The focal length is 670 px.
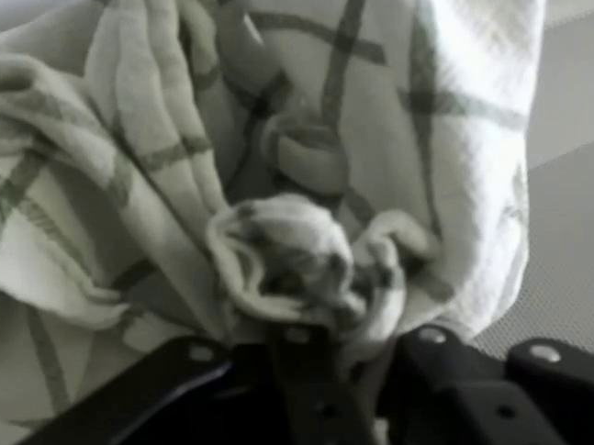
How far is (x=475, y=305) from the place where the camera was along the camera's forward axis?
14.0 centimetres

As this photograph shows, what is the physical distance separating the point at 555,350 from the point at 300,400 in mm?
52

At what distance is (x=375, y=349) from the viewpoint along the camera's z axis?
0.131 metres

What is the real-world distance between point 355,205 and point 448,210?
1.9 centimetres

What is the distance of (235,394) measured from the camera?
0.389 ft

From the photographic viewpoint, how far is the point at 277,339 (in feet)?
0.420

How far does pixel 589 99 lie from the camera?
291 mm

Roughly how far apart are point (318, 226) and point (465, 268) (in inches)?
1.20

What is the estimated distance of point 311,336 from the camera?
0.129 m

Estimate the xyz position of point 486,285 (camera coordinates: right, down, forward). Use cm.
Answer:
(3.7, 1.3, 14.0)

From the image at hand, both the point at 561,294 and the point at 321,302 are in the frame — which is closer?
the point at 321,302

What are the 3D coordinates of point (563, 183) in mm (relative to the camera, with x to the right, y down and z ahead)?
(96, -14, 264)

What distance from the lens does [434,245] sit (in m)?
0.137

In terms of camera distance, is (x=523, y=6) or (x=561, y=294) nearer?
(x=523, y=6)

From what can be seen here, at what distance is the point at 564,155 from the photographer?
273mm

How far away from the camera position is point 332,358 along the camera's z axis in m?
0.123

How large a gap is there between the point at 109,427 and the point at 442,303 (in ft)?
0.230

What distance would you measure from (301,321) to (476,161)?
44 millimetres

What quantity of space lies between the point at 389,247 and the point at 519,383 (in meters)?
0.032

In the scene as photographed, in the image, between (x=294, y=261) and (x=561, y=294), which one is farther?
(x=561, y=294)

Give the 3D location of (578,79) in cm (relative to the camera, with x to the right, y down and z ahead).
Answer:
(11.4, -5.9, 29.9)
